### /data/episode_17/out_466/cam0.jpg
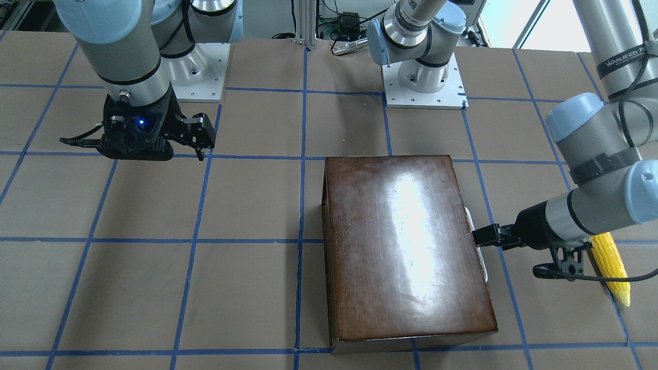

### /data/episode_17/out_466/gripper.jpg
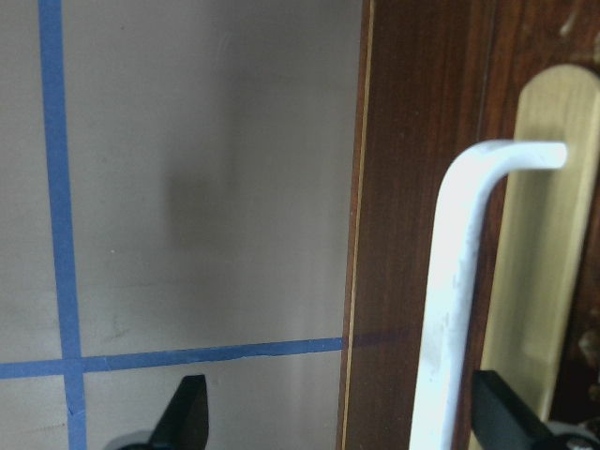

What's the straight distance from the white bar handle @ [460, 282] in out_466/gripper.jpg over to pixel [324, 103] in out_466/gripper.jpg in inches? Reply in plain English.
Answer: Estimated: 6.5 in.
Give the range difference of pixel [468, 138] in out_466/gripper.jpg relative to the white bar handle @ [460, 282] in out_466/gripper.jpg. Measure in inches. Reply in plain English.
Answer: About 1.8 in further away.
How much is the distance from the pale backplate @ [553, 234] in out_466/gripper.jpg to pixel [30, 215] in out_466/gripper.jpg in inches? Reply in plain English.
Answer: About 9.4 in apart.
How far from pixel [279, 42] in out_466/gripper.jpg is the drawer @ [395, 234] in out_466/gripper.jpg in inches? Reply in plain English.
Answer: That's roughly 4.9 in.
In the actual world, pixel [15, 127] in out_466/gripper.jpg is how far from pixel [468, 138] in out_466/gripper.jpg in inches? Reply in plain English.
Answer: It comes to 8.5 in.
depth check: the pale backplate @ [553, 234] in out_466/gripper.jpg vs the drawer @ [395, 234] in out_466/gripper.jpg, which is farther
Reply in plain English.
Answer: My answer is the drawer.
